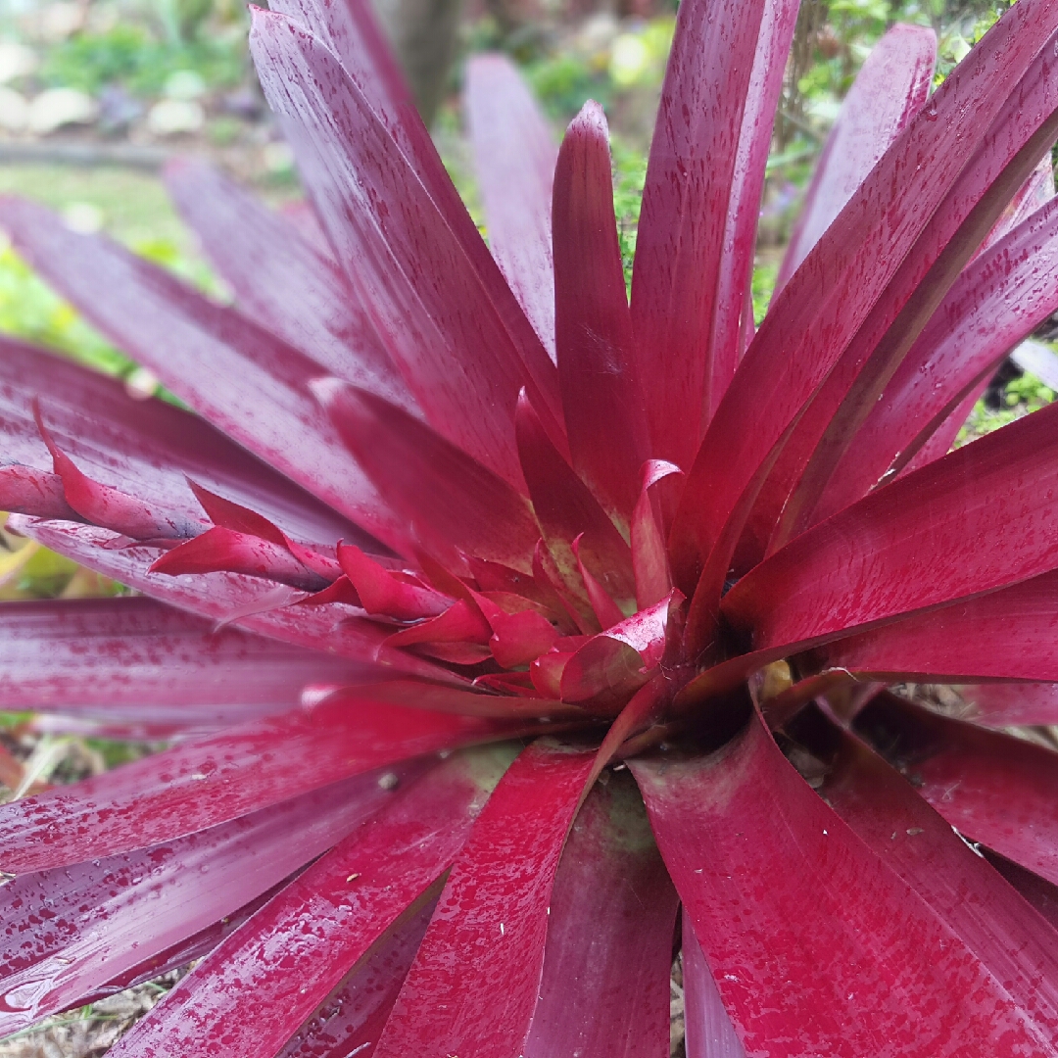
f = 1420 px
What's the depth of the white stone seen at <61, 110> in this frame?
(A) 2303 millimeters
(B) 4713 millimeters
(B) 4713 millimeters
